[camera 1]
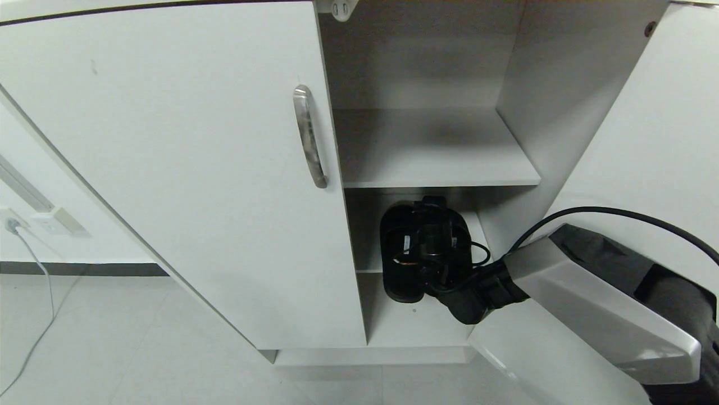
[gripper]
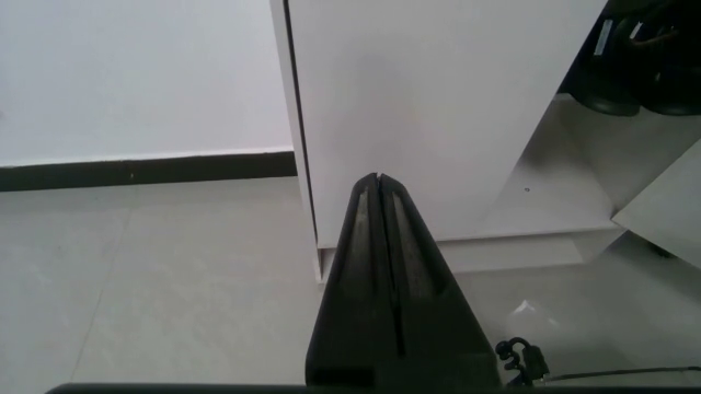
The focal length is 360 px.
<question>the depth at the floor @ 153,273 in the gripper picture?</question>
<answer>About 68.5 cm.</answer>
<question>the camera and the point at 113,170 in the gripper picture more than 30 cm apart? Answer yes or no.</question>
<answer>Yes.</answer>
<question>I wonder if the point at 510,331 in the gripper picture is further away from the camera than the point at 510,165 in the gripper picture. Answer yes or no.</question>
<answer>Yes.</answer>
